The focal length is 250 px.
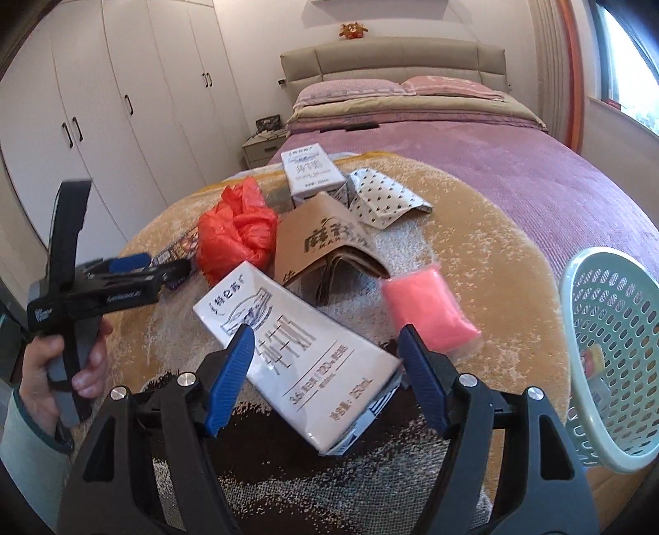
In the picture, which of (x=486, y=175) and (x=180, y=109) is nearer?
(x=486, y=175)

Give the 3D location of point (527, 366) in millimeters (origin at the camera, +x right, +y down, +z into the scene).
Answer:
(122, 61, 111)

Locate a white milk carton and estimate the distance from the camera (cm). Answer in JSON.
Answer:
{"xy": [295, 341], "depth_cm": 12.7}

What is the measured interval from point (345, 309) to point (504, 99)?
1.869m

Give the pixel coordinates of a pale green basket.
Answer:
[576, 280]

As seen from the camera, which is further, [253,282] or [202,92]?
[202,92]

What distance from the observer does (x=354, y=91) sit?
1.291m

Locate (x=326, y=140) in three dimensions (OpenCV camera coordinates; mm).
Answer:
(-15, -618, 1138)

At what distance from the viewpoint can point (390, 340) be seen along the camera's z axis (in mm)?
153

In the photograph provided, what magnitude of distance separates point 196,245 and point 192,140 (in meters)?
1.568

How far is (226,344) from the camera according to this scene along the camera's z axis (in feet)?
0.435

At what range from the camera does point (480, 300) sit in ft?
0.502

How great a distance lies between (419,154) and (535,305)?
2.793ft

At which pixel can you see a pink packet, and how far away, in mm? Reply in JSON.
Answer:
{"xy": [427, 316], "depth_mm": 134}

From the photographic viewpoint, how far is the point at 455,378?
7.5cm

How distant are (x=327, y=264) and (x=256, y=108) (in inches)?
95.69

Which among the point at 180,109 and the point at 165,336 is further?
the point at 180,109

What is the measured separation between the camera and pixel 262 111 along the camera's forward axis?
198.5 cm

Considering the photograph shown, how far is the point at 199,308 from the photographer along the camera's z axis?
0.506 feet

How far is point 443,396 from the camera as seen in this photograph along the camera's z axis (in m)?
0.069
